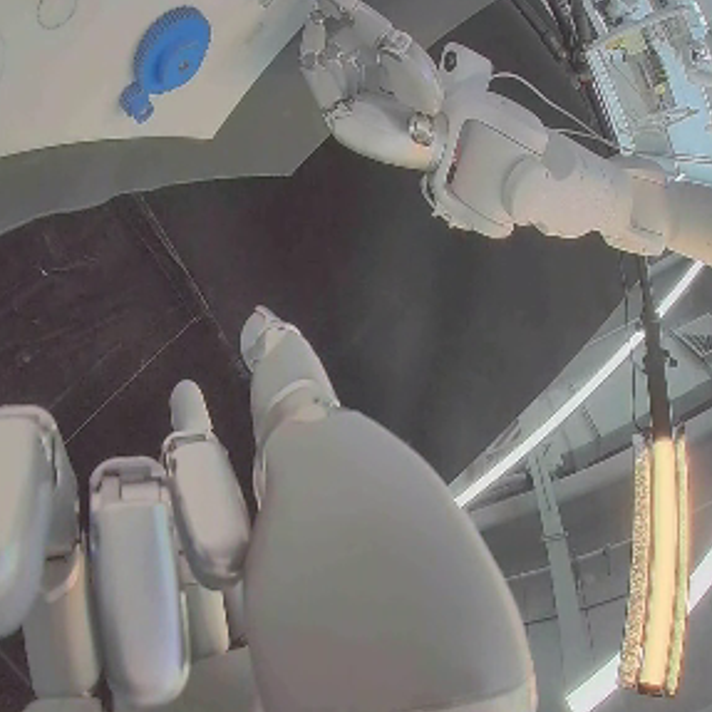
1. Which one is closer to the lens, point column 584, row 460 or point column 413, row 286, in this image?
point column 413, row 286
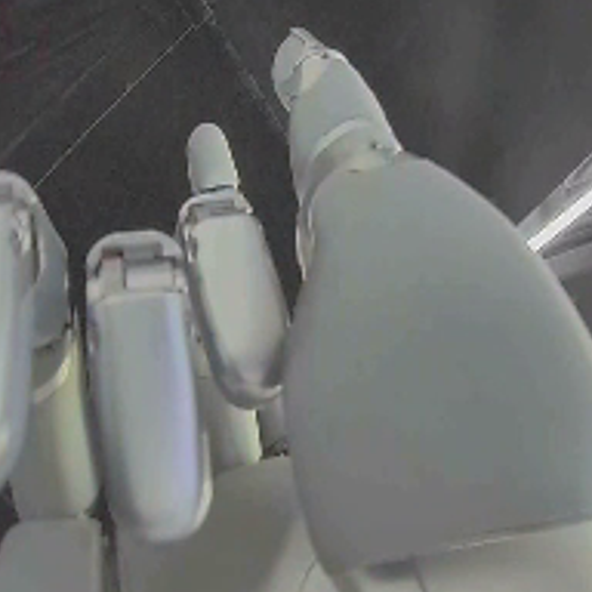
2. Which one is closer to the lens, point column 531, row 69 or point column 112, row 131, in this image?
point column 112, row 131
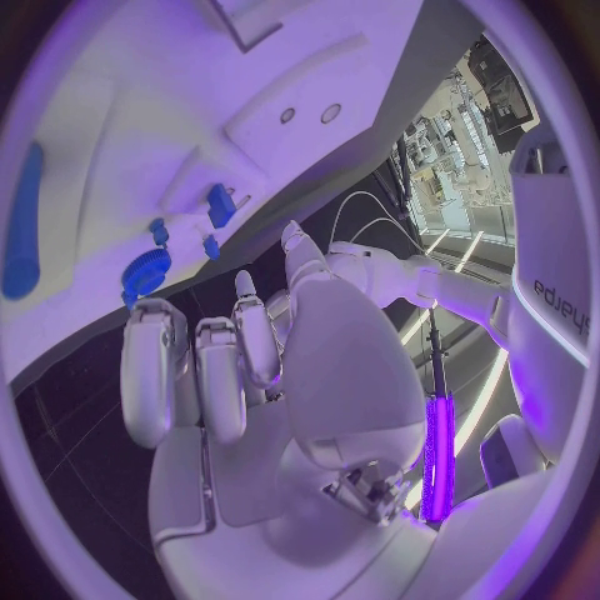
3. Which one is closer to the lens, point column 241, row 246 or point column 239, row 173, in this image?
point column 239, row 173
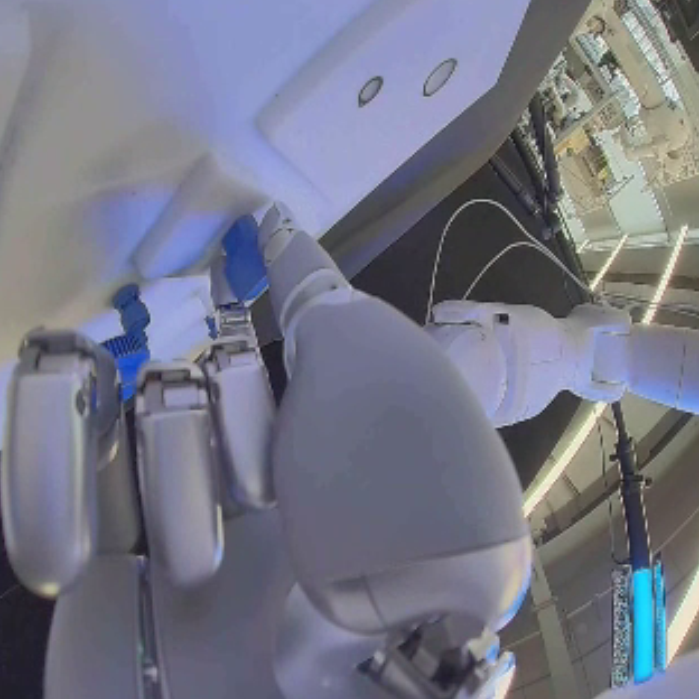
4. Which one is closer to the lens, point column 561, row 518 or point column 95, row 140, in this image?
point column 95, row 140
